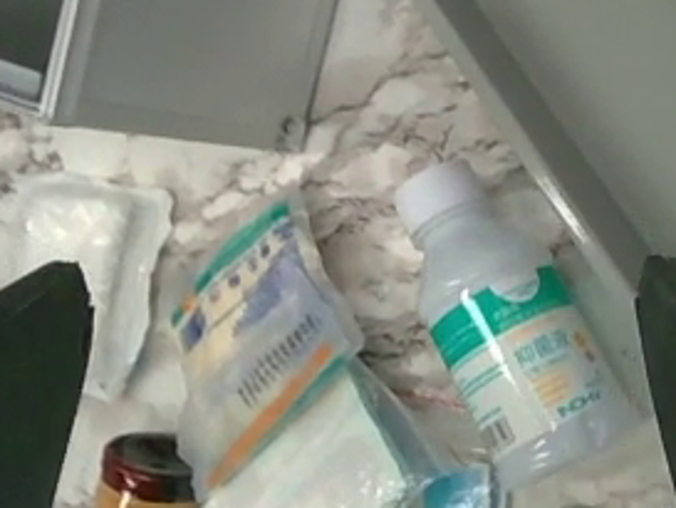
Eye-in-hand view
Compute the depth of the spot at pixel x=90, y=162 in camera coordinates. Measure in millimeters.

466 millimeters

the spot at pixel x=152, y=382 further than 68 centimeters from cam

no

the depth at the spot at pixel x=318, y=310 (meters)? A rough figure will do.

0.35 meters

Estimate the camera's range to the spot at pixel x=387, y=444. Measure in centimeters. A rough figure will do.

33 centimeters

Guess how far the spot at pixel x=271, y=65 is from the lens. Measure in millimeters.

358 millimeters

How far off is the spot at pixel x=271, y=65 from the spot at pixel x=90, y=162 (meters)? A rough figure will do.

0.14 meters

